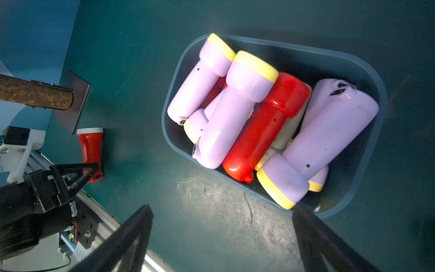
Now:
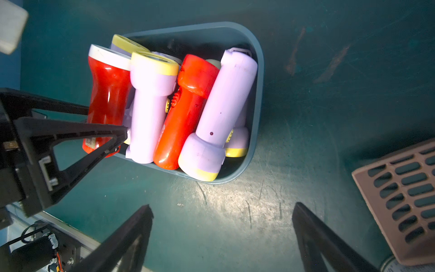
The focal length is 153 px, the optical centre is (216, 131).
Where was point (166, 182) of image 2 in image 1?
[209, 186]
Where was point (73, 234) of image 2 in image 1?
[94, 208]
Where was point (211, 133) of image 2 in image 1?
[308, 165]
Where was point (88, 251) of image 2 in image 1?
[106, 229]
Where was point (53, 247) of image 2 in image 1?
[72, 215]
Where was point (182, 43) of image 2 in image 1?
[277, 58]
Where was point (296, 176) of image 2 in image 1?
[365, 226]
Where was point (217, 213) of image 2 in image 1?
[262, 236]
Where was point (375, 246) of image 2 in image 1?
out of view
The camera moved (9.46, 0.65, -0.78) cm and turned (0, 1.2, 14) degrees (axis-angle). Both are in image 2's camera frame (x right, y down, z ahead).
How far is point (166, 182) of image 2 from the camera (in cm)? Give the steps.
Match in image 1: (209, 186)
Lens distortion: small
With the camera's turn undone = (209, 186) rotated by (0, -1.2, -14) degrees = (219, 186)
Parallax in x = 219 - 166 = 53 px
Pixels from centre = 219 - 216 = 3 px
Depth = (focal length * move right - pixels from centre * move ahead) / parallax = (153 * 9.46 - 3 * (-0.78)) / 53 = (1447.38 - (-2.34)) / 53 = 1449.72 / 53 = 27.4 cm
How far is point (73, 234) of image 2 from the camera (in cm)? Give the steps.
Match in image 1: (94, 208)
Lens distortion: small, but non-square pixels can throw off triangulation
Depth by eye ≈ 36.3 cm
